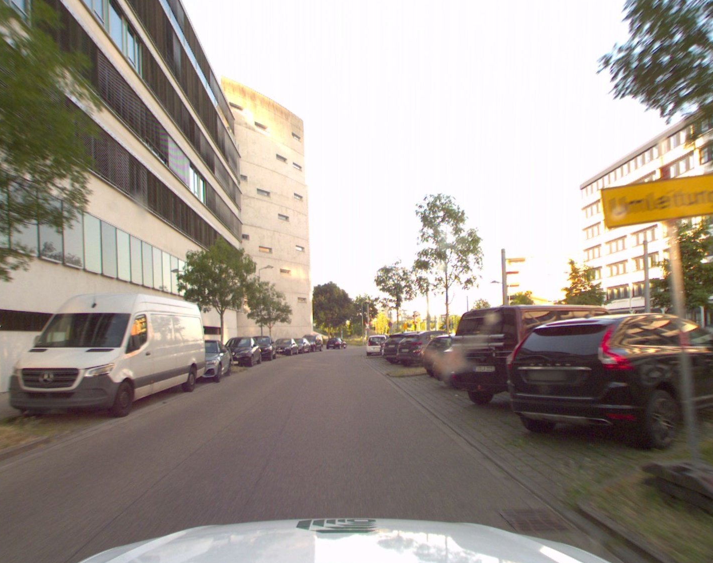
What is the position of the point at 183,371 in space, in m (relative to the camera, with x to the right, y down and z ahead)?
(-4.66, 2.36, 12.48)

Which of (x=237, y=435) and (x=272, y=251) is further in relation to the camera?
(x=272, y=251)

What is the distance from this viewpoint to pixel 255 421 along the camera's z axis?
8471 mm

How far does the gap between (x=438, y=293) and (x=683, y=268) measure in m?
21.7

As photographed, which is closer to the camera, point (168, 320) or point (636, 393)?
point (636, 393)

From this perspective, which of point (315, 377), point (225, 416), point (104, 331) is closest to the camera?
point (225, 416)

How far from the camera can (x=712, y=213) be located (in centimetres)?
422

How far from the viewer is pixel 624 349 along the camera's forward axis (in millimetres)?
5982

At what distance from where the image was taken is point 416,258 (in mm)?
20857

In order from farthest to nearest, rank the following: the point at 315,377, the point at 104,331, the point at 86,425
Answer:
the point at 315,377
the point at 104,331
the point at 86,425

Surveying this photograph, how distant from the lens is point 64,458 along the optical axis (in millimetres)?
5752

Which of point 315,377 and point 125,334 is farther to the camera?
point 315,377

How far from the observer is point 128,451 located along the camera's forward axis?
6082 millimetres

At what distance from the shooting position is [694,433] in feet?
21.6

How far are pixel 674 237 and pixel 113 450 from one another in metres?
36.5

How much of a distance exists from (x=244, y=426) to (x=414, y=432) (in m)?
2.87

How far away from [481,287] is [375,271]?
15959 mm

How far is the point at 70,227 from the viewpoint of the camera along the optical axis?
7.66m

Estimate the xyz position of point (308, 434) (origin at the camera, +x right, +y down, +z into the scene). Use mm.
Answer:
(-793, 2382, 7406)

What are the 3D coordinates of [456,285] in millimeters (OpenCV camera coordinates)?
(3984, 211, 20055)

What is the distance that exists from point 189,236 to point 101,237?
1209cm

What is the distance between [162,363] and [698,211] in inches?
407

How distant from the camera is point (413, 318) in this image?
2735 inches
